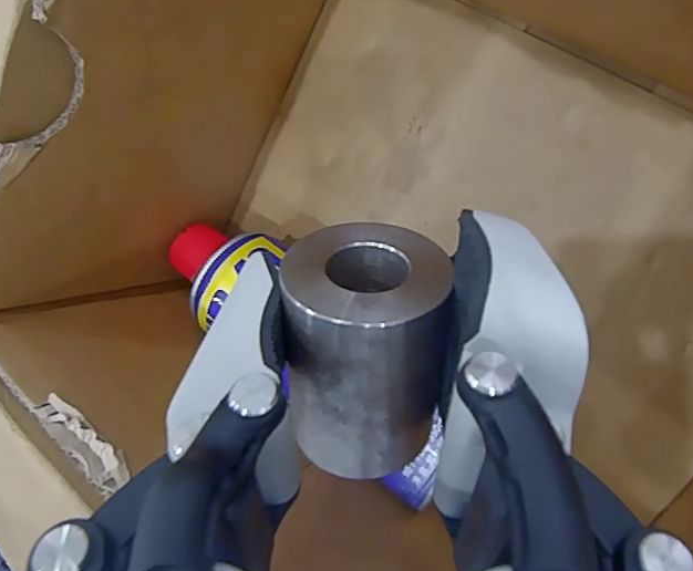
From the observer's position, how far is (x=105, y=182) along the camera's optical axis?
0.815 ft

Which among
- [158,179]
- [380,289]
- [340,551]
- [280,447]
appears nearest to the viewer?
[280,447]

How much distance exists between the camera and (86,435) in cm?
20.9

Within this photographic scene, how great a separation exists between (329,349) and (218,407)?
0.03 m

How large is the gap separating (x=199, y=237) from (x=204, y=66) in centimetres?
9.3

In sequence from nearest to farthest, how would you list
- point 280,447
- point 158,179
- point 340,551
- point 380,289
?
point 280,447 < point 380,289 < point 340,551 < point 158,179

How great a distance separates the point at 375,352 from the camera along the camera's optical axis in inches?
4.13

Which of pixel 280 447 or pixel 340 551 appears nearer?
pixel 280 447

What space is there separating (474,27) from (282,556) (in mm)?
248

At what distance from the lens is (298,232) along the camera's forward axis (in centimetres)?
31.9

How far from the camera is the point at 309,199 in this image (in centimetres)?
31.2

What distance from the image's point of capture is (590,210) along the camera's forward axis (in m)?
0.24

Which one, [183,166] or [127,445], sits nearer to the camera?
[127,445]

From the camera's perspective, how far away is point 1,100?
0.20 meters

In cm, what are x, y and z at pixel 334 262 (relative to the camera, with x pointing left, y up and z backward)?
(0.4, 0.5, -11.8)

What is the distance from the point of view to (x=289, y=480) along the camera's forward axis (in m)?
0.09

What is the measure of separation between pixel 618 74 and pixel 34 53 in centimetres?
23.7

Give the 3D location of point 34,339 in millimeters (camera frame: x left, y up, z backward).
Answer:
(140, -24, -242)

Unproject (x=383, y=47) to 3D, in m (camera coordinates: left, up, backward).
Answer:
(-0.017, 0.126, -0.275)

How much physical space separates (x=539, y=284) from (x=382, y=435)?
0.05 metres

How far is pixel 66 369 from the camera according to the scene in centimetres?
23.6

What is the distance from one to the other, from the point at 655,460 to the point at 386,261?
0.20 meters
